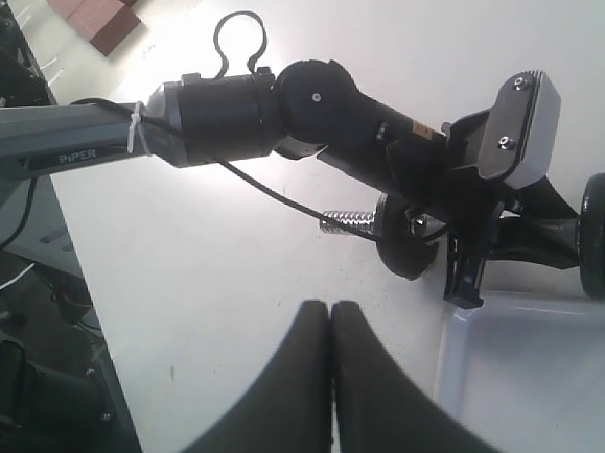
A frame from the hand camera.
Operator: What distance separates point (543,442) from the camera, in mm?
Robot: approximately 363 mm
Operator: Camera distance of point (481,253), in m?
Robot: approximately 0.336 m
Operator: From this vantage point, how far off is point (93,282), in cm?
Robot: approximately 73.7 cm
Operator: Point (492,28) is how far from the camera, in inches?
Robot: approximately 22.9 in
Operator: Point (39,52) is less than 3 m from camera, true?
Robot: yes
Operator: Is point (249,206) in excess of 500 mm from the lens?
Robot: yes
